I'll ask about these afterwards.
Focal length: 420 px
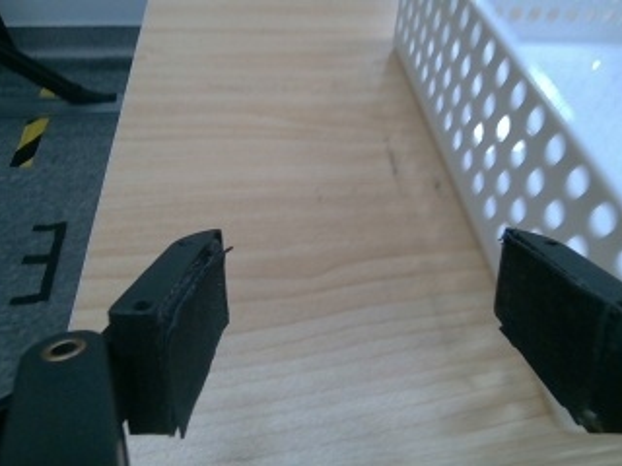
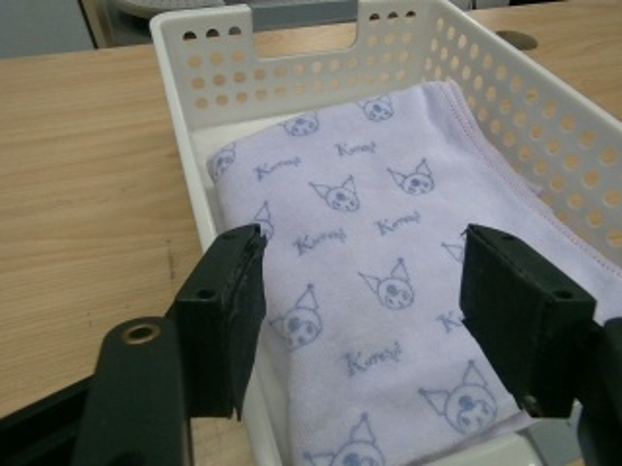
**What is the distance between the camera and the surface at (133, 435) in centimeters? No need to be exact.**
5

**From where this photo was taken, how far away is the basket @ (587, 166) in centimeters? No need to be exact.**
22

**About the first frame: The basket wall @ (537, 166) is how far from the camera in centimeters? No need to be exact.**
15

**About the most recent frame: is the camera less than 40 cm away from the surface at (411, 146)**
Yes

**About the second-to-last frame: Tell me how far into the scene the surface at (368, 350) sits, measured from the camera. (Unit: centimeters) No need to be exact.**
16

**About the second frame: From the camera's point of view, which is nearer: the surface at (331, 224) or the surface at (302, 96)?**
surface at (331, 224)

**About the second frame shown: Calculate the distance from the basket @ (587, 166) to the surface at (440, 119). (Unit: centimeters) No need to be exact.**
9

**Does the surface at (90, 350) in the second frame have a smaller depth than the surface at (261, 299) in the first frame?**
No

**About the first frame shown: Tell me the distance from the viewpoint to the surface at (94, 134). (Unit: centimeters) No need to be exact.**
108

